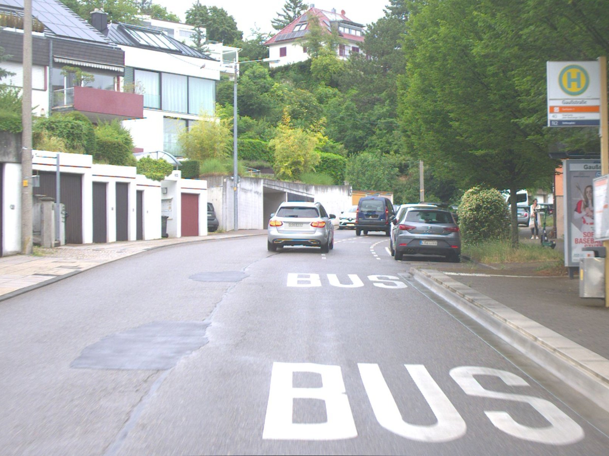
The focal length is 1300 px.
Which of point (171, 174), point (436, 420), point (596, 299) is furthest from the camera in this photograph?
point (171, 174)

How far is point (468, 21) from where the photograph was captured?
25.7 meters

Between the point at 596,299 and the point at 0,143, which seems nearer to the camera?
the point at 596,299

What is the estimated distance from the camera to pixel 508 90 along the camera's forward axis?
25150 mm

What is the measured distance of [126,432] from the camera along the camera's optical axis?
860 centimetres

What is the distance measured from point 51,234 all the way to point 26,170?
4160 millimetres

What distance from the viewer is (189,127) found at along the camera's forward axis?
231 feet

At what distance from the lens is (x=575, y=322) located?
15.2 m

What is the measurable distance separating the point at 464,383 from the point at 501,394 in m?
0.64

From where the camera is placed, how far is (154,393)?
34.2 ft

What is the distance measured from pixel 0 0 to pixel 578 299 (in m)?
42.3

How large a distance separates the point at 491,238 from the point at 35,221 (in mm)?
13919

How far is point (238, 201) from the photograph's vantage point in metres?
65.9

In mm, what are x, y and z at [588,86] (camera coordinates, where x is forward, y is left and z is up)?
(18080, -3927, 1942)

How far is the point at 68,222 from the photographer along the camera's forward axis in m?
37.6

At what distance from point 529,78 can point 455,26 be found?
12.0 feet

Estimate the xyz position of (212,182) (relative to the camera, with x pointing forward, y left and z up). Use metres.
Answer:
(61.93, 4.36, 2.14)

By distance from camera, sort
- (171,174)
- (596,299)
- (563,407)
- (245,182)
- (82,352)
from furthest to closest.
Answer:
(245,182) > (171,174) > (596,299) > (82,352) > (563,407)

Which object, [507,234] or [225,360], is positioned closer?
[225,360]

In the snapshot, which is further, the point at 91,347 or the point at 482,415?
the point at 91,347

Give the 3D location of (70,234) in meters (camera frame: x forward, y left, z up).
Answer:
(37.61, 6.77, -0.20)

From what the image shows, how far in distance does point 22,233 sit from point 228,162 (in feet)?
118

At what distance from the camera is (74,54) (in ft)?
209
